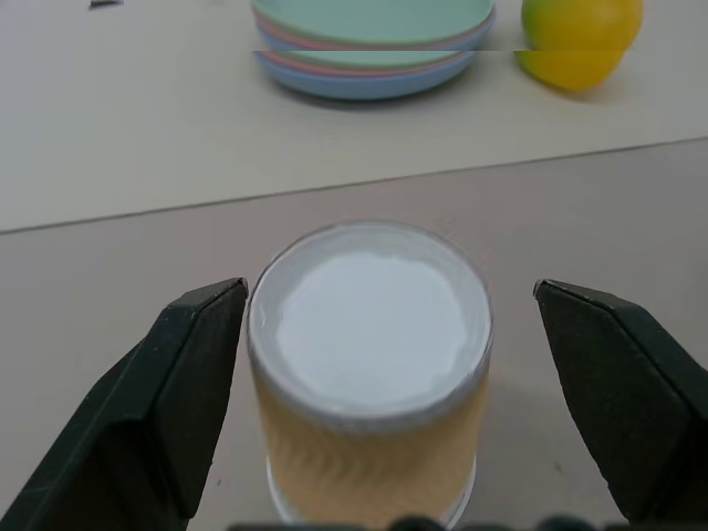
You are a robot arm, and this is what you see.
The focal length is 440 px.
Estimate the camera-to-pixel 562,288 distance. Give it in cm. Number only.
9.2
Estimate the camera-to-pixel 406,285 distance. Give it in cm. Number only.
10.1
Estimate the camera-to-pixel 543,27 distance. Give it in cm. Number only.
31.9
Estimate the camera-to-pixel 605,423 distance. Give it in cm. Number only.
7.5
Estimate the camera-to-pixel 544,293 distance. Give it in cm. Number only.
9.8
